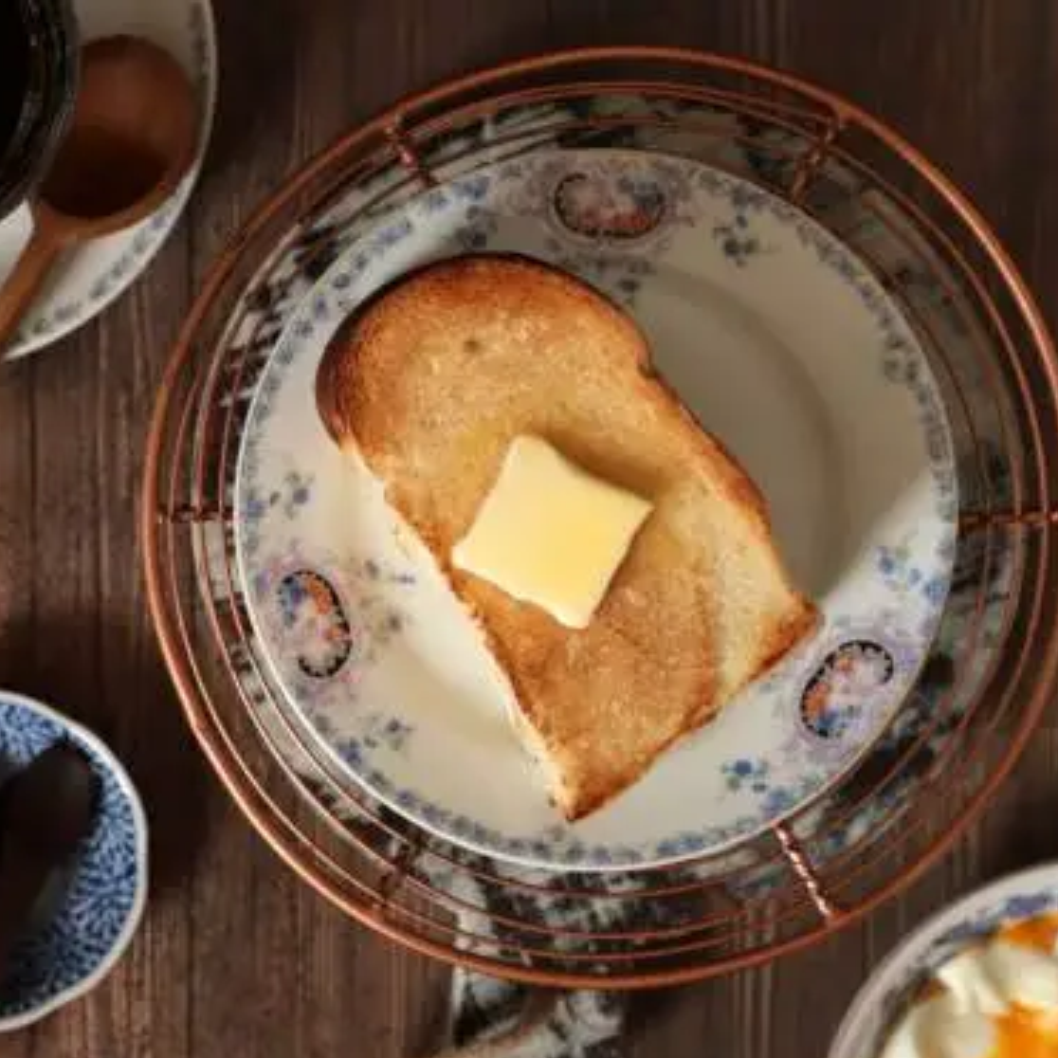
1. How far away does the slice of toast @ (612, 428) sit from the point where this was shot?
about 0.737 metres
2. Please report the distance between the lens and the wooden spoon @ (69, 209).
about 0.725 metres
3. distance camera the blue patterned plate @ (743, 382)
about 0.751 metres
